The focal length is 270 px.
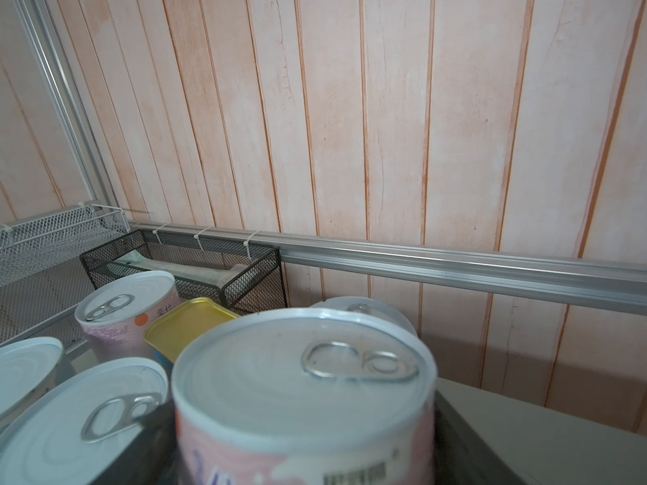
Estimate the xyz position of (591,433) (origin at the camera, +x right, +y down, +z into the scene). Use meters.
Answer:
(0.149, 0.100, 0.167)

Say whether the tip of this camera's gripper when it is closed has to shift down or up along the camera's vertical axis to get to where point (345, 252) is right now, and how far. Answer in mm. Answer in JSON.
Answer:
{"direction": "up", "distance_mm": 37}

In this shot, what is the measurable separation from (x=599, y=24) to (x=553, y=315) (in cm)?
24.6

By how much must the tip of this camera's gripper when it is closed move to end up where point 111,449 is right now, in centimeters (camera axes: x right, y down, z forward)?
(-8.2, 3.4, 1.6)

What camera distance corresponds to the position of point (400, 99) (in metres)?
0.293

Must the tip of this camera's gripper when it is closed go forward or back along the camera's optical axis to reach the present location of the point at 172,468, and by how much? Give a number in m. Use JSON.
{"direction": "back", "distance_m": 0.025}

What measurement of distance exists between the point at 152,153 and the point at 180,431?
1.726 feet

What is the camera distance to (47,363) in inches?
6.14

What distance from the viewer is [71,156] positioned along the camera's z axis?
1.617 feet

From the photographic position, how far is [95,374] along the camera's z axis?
0.145 meters

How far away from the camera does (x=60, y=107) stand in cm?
46.3

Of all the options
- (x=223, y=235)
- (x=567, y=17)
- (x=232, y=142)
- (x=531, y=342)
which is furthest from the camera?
(x=223, y=235)

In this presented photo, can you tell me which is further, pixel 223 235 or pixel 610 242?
pixel 223 235

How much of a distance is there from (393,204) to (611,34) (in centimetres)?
20.5

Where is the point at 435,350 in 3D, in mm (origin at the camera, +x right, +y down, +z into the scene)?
(150, 137, 383)

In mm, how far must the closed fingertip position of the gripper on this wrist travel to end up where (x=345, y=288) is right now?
317

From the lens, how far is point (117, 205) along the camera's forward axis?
0.558m

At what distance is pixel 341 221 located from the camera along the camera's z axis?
37.3 centimetres

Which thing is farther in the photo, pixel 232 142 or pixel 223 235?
pixel 223 235

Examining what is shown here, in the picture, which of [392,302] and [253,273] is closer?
[253,273]

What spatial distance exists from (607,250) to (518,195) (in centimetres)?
8.6

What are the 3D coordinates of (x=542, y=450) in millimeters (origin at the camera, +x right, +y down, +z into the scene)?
(119, 106, 160)

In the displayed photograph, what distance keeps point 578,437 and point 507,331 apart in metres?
0.184

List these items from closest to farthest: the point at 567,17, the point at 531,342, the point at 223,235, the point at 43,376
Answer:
the point at 43,376 < the point at 567,17 < the point at 531,342 < the point at 223,235

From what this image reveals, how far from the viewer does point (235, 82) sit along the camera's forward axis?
1.175 feet

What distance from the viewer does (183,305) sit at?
8.61 inches

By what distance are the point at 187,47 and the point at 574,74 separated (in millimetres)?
438
